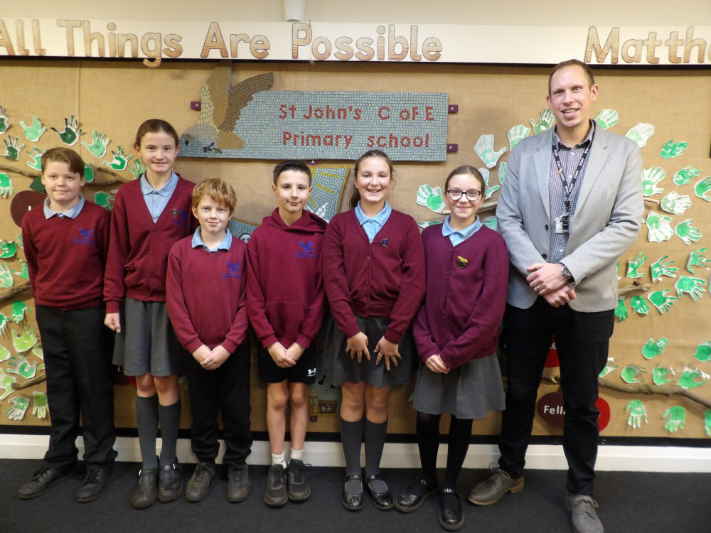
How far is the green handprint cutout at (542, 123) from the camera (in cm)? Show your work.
Edge pixels: (531, 126), (554, 115)
True size ≈ 12.6 cm
Size in pixels = sqrt((554 - 531)^2 + (126 - 115)^2) = 25 px
Focal length ≈ 420 px
Depth = focal length * true size / size in pixels = 420 * 12.6 / 25 = 211.7 cm
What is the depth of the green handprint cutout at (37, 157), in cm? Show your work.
Edge pixels: (42, 148), (36, 170)
True size ≈ 11.9 cm
Size in pixels = sqrt((42 - 36)^2 + (170 - 148)^2) = 23 px
Depth = focal length * true size / size in pixels = 420 * 11.9 / 23 = 217.3 cm
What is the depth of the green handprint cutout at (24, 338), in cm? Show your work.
Edge pixels: (24, 325), (30, 349)
True size ≈ 13.2 cm
Size in pixels = sqrt((30 - 24)^2 + (349 - 325)^2) = 25 px
Depth = focal length * true size / size in pixels = 420 * 13.2 / 25 = 221.8 cm
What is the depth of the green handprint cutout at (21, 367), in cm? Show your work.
Edge pixels: (8, 361), (36, 371)
True size ≈ 16.2 cm
Size in pixels = sqrt((36 - 8)^2 + (371 - 361)^2) = 30 px
Depth = focal length * true size / size in pixels = 420 * 16.2 / 30 = 226.8 cm
